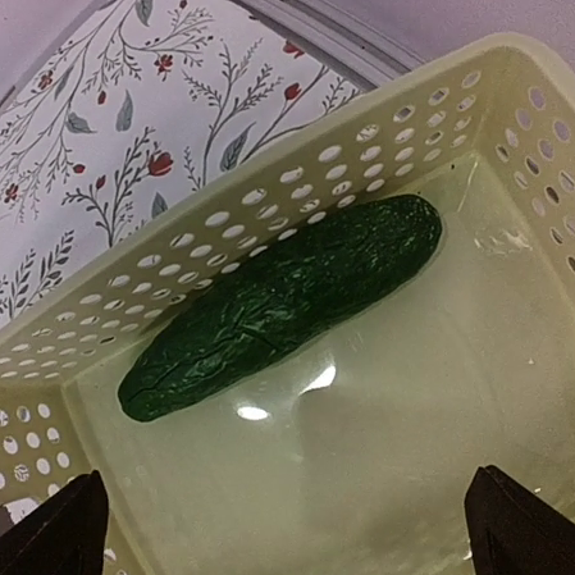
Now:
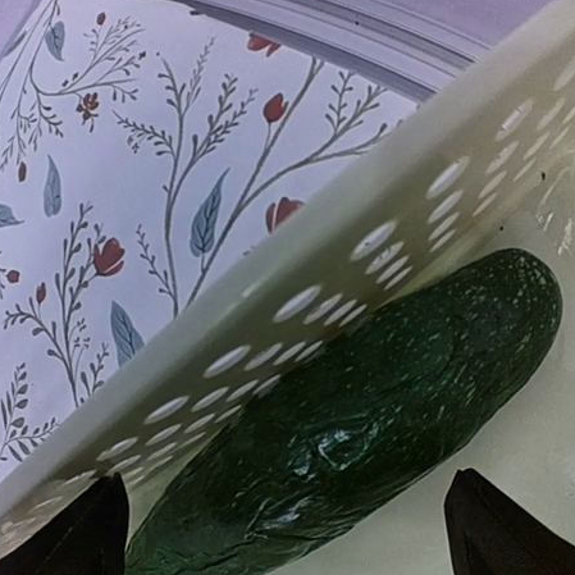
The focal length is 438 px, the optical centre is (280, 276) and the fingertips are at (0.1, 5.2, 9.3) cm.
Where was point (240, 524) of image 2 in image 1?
[226, 325]
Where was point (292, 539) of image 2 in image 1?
[260, 341]
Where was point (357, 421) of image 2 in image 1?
[309, 261]
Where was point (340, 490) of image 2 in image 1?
[293, 302]
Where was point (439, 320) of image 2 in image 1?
[362, 218]
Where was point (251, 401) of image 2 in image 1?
[246, 260]
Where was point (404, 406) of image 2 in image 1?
[335, 256]
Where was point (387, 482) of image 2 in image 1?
[322, 305]
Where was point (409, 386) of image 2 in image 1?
[340, 246]
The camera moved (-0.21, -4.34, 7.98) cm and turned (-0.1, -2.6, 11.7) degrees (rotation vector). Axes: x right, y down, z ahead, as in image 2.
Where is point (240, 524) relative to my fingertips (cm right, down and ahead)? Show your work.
Same point in image 1: (226, 325)
Lens distortion: too large to triangulate
Depth ≈ 9.7 cm
Right of the camera ≈ -1.0 cm
Down from the camera ≈ 6.2 cm
Offset = (right, down, depth) - fingertips = (-1.0, 6.2, 9.7) - (0.1, 5.2, 9.3) = (-1.1, 1.0, 0.4) cm
Between the fingers? yes
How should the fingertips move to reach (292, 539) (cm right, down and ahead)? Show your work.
Same point in image 1: (260, 341)
Lens distortion: too large to triangulate
Depth ≈ 9.6 cm
Right of the camera ≈ 0.3 cm
Down from the camera ≈ 6.6 cm
Offset = (right, down, depth) - fingertips = (0.3, 6.6, 9.6) - (0.1, 5.2, 9.3) = (0.2, 1.4, 0.3) cm
Between the fingers? maybe
